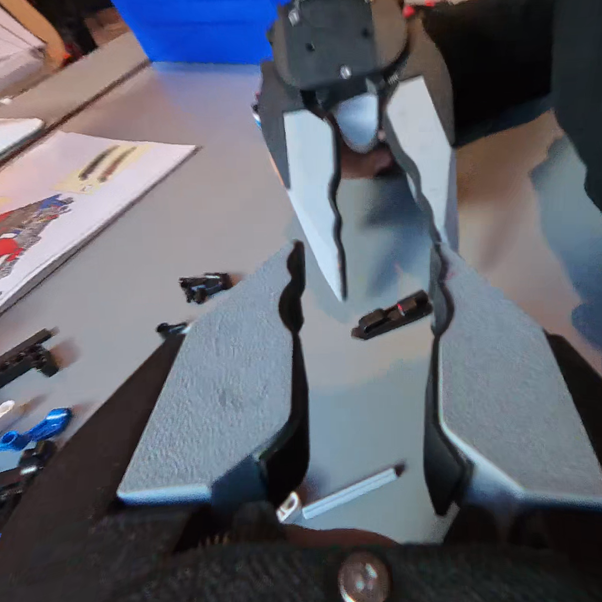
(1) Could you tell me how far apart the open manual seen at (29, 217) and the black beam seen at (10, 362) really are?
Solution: 17.9 cm
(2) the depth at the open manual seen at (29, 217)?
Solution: 40.0 cm
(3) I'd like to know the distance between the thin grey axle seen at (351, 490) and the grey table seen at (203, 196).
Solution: 27.1 cm
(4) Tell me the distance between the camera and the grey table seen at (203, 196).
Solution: 36.3 cm
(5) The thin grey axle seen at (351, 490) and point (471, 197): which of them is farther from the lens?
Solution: point (471, 197)
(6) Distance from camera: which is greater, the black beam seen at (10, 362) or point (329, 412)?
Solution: the black beam seen at (10, 362)
